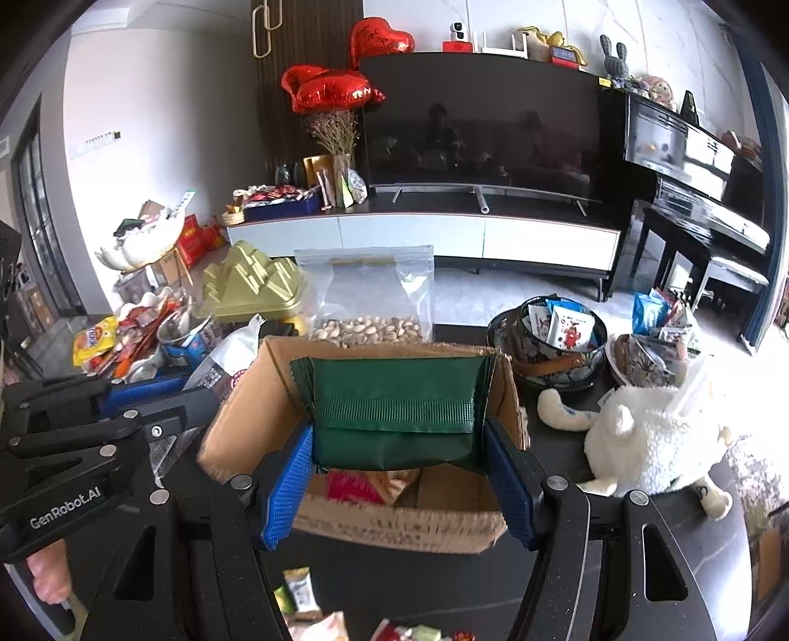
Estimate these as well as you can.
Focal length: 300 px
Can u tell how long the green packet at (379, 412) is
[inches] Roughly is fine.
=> 3 in
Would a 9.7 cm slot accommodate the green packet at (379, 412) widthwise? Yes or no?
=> yes
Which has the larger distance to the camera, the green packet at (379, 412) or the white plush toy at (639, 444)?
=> the white plush toy
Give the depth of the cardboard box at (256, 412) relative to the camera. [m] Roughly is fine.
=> 0.27 m
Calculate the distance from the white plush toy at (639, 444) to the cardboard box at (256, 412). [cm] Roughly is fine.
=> 39 cm
